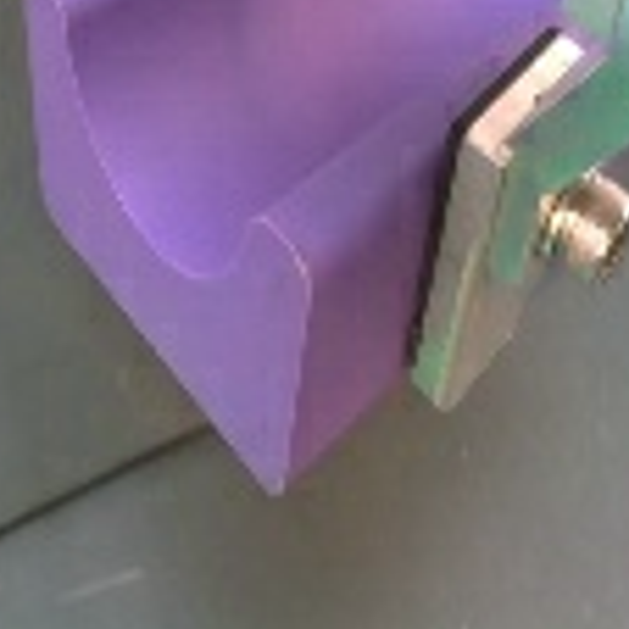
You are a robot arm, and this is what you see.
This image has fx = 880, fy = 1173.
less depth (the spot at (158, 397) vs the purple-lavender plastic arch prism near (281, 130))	The purple-lavender plastic arch prism near (281, 130)
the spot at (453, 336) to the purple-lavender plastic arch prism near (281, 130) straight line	41mm
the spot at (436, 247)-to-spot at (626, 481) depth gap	197mm
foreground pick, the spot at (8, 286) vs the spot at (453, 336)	The spot at (453, 336)
